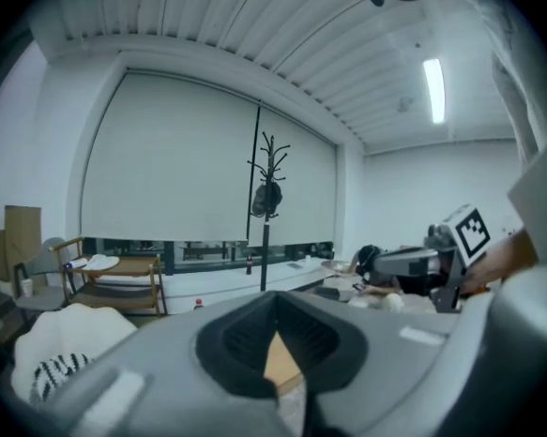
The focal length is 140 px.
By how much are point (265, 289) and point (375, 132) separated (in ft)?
10.840

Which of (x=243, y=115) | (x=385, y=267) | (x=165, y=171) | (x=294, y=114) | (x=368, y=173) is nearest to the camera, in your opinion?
(x=385, y=267)

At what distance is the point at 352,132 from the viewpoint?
7.857ft

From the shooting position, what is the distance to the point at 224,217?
4.763 feet

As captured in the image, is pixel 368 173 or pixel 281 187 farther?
pixel 368 173

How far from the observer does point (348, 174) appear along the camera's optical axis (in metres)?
2.444

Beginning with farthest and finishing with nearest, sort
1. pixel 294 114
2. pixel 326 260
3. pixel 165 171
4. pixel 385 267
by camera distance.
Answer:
pixel 326 260 > pixel 294 114 > pixel 165 171 > pixel 385 267

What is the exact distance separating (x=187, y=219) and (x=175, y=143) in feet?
2.493

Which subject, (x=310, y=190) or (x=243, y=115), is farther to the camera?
(x=310, y=190)

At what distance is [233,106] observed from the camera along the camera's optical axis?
1402 mm

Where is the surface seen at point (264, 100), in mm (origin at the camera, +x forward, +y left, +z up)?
(1572, 118, 1576)

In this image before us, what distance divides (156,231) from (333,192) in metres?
2.689

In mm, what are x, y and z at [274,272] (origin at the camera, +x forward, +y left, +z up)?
(1658, -13, -658)

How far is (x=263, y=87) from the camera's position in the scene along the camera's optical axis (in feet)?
4.450

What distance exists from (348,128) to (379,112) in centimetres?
67.4

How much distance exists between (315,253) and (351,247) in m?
0.749

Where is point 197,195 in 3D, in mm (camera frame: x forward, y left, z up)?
(1281, 745, 228)

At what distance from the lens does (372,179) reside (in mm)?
2819

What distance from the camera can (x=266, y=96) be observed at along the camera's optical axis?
148.9 cm

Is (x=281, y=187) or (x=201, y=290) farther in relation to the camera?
(x=281, y=187)

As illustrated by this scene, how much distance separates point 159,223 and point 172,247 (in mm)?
258

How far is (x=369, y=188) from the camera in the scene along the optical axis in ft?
9.471

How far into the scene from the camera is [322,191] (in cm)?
231.2
